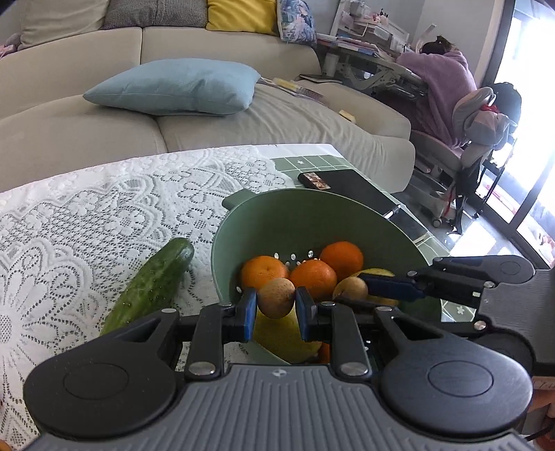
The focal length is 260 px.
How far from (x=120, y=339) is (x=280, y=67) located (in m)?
1.41

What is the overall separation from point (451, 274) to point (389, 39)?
187.2 centimetres

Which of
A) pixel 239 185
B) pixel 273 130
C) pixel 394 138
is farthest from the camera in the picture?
pixel 394 138

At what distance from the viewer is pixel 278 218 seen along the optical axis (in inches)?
10.16

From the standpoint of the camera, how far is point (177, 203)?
0.33 metres

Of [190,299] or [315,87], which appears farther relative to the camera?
[315,87]

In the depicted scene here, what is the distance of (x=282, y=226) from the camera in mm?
265

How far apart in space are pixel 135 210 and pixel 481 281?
0.37 metres

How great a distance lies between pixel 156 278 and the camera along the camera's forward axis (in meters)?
0.20

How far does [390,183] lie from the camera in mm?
1017

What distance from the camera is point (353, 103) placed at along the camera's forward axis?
993mm

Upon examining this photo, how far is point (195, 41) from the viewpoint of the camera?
87.3 centimetres

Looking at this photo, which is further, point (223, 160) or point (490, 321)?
point (223, 160)

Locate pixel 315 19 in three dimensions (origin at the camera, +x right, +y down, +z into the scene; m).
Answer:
(0.231, -1.344, 1.215)

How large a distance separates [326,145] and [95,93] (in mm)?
623

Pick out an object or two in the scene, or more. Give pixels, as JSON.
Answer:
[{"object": "lace cloth", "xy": [87, 222]}]

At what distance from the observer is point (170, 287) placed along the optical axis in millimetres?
207

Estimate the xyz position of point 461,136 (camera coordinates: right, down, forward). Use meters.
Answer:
(0.987, -0.515, 1.078)
